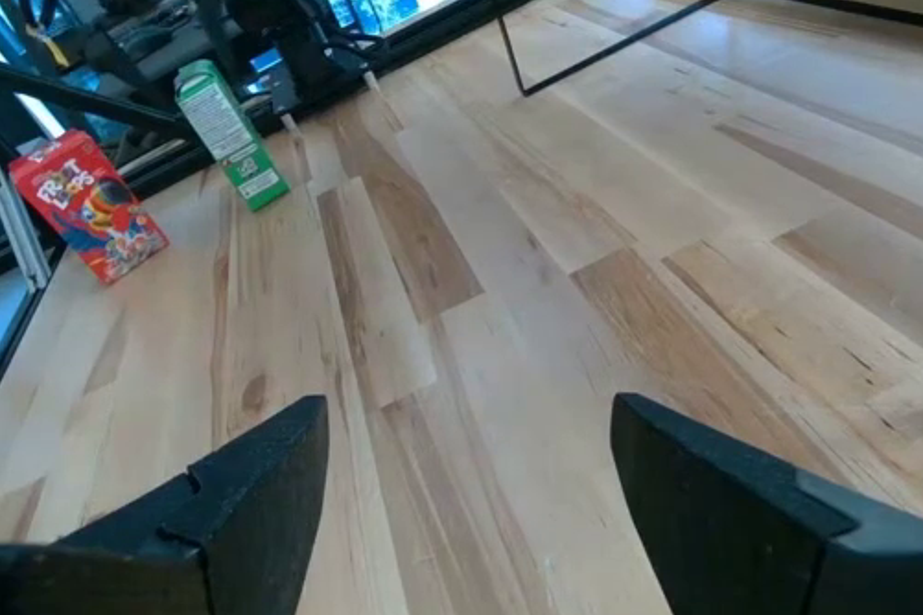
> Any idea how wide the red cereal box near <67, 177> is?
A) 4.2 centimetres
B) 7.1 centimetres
B) 7.1 centimetres
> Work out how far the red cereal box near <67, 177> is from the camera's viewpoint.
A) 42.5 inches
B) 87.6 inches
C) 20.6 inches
C) 20.6 inches
